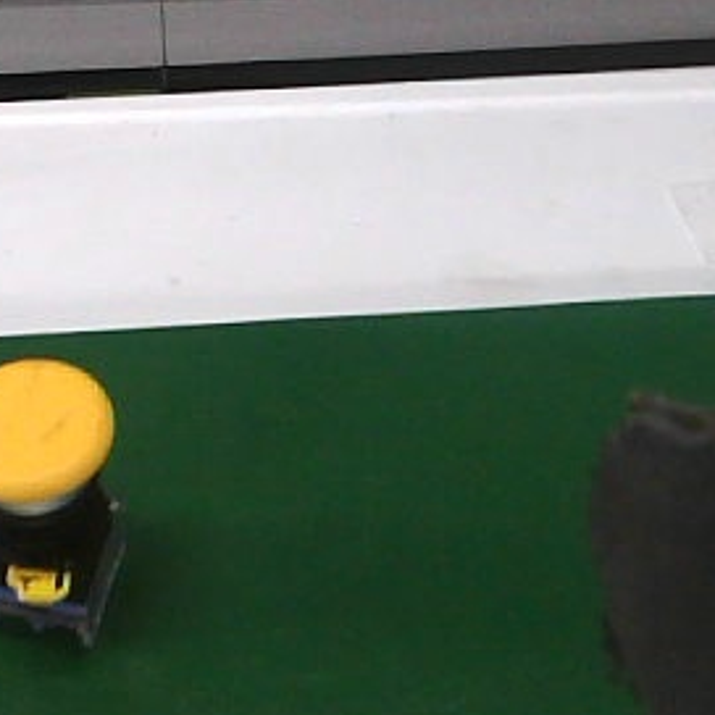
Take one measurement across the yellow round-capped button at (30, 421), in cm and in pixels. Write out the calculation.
Physical size ≈ 3.6 cm
Endpoints: (30, 358), (30, 503)
Apparent size = 503 − 358 = 145 px
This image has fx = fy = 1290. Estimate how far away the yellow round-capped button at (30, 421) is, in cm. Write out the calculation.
Depth = focal length × physical size / apparent size = 1290 × 3.6 / 145 = 32.0 cm
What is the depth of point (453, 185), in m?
0.553
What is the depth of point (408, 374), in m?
0.396
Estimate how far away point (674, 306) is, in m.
0.414
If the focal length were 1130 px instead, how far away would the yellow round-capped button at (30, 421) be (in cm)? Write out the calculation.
Depth = focal length × physical size / apparent size = 1130 × 3.6 / 145 = 28.1 cm
